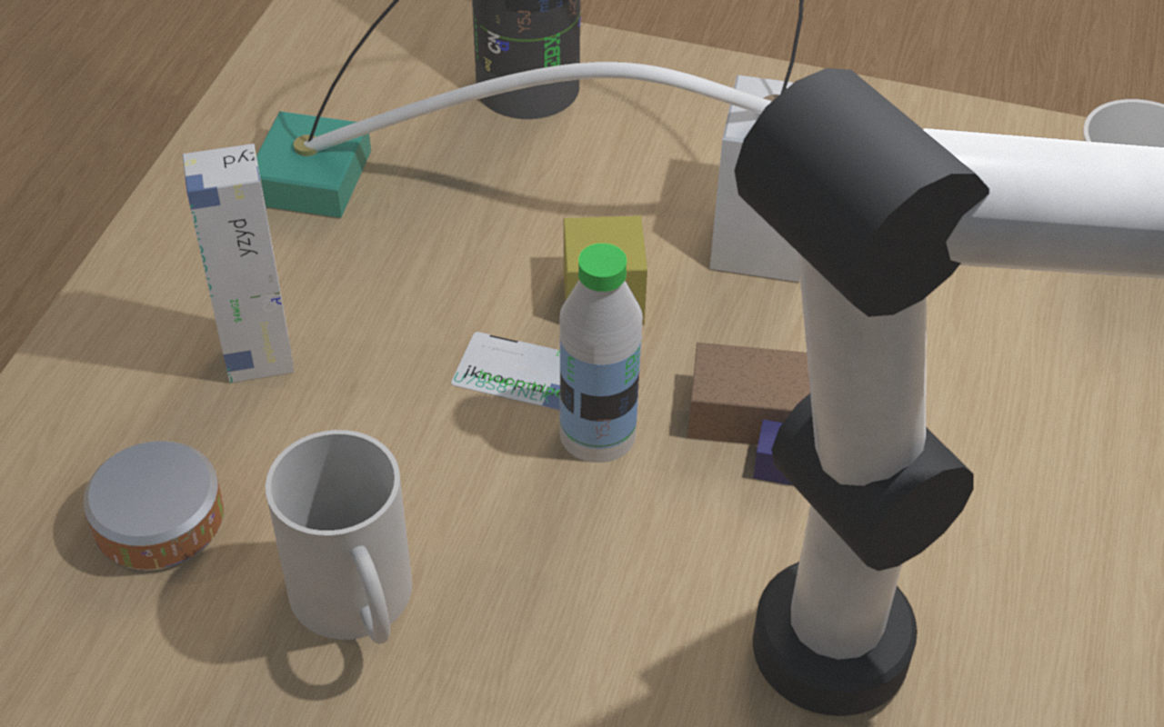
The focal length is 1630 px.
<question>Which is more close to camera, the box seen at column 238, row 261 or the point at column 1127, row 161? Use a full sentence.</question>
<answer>Of the box seen at column 238, row 261 and the point at column 1127, row 161, the shallower in depth is the point at column 1127, row 161.</answer>
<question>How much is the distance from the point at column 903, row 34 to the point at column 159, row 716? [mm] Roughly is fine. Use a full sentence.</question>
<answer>The point at column 159, row 716 lies at a distance from the point at column 903, row 34 of about 1943 mm.</answer>
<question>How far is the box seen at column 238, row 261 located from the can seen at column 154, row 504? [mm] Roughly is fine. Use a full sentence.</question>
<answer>distance from the box seen at column 238, row 261 to the can seen at column 154, row 504 is roughly 168 mm</answer>
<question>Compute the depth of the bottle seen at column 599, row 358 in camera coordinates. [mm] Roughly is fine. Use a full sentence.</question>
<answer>The distance from the camera to the bottle seen at column 599, row 358 is 1029 mm.</answer>
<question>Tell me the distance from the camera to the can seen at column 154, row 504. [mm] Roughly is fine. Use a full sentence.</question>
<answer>From where the picture was taken, the can seen at column 154, row 504 is about 1035 mm away.</answer>
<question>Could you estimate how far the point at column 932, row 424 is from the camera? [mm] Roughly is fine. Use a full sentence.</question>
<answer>The distance between the camera and the point at column 932, row 424 comes out to 1132 mm.</answer>
